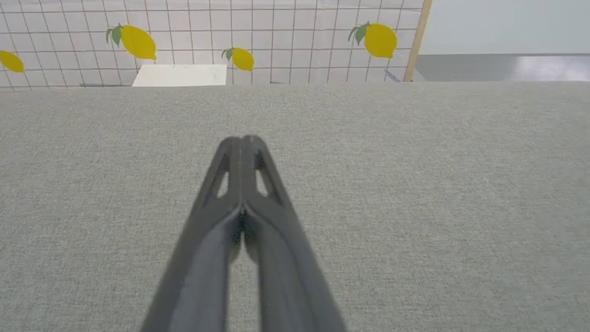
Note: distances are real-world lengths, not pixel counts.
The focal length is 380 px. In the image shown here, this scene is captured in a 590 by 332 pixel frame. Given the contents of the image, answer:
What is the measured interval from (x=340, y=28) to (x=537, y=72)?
2.381 feet

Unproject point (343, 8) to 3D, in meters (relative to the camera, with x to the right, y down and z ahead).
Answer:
(0.109, -0.353, 0.853)

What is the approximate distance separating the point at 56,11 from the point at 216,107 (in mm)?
658

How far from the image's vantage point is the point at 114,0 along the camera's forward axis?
0.764 metres

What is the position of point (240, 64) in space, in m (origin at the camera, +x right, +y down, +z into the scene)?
(-0.132, -0.250, 0.914)

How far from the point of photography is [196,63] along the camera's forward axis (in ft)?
2.935

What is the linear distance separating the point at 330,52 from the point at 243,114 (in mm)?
602

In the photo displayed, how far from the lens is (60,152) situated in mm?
313

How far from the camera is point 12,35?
0.778m

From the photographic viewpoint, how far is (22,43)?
79.5 centimetres

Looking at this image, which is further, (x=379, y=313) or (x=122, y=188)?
(x=122, y=188)

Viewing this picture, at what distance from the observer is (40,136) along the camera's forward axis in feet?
1.081

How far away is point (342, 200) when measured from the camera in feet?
0.984

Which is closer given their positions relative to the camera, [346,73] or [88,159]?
[88,159]

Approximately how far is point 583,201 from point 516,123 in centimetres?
10.3

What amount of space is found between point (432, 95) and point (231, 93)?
215 millimetres

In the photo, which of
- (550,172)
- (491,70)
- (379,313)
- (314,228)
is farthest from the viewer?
(491,70)

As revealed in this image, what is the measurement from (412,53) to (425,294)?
0.804 metres

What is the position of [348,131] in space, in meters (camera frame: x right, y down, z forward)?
(0.048, -0.033, 0.367)

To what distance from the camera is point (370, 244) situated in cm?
27.1

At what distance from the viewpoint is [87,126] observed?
345 millimetres

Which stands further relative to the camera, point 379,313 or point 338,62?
point 338,62

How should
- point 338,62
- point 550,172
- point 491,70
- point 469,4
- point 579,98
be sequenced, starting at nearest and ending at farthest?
point 550,172, point 579,98, point 338,62, point 469,4, point 491,70
